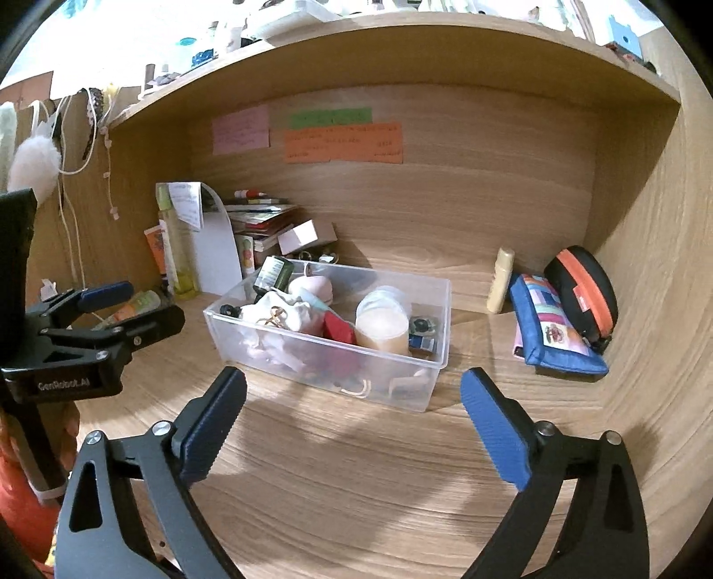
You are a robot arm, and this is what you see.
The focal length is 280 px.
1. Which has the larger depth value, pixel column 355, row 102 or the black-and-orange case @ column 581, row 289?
Pixel column 355, row 102.
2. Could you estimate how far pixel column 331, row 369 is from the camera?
About 25.7 cm.
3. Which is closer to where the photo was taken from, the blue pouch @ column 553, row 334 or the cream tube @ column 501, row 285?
The blue pouch.
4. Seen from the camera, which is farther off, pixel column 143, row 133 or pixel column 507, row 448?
Pixel column 143, row 133.
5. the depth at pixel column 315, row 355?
About 25.3 cm.
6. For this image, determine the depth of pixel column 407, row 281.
About 35.5 cm.
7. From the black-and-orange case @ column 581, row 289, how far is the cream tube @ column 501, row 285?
About 13.5 cm.
